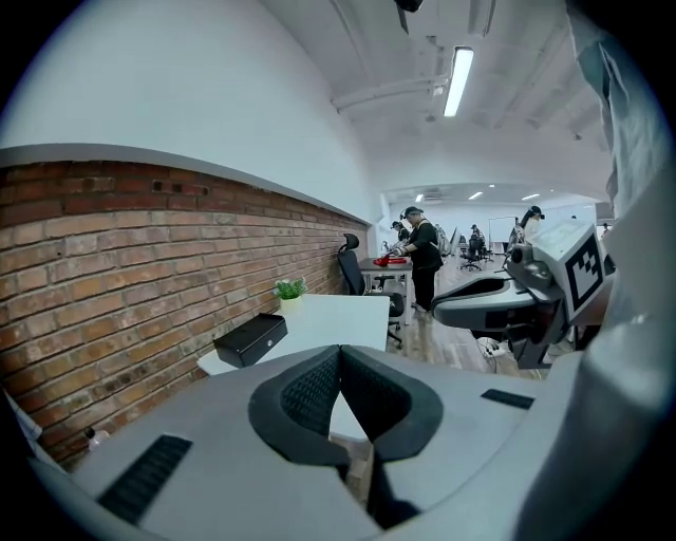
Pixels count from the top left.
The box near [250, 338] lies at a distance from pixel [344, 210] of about 4.9 ft.
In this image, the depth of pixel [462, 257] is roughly 14.8 ft.
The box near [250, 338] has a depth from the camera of 1.6 ft.
